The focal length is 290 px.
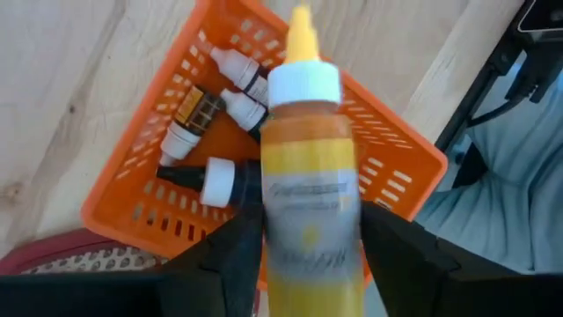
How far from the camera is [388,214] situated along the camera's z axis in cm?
9.2

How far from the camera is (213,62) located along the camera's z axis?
158 mm

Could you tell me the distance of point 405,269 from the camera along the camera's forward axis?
0.241 feet

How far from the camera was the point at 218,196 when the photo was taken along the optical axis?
149 millimetres

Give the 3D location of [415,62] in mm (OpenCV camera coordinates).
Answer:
(94, -70, 202)

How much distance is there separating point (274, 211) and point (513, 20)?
248 mm

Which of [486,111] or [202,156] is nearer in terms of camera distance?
[202,156]

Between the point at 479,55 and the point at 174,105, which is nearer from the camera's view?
the point at 174,105

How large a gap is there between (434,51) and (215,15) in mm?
163

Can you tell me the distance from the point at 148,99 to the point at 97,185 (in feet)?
0.128

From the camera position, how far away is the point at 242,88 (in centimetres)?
15.5

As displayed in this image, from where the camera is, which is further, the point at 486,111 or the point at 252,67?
the point at 486,111

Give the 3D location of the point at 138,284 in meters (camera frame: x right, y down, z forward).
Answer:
(-0.018, 0.016, 0.036)

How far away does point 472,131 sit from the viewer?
241 mm

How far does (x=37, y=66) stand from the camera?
0.139 metres

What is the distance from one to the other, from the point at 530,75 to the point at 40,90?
30.5cm

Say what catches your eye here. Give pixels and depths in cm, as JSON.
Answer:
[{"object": "orange crate", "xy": [387, 176], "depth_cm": 18.4}]

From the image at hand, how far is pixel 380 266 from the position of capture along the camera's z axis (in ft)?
0.290
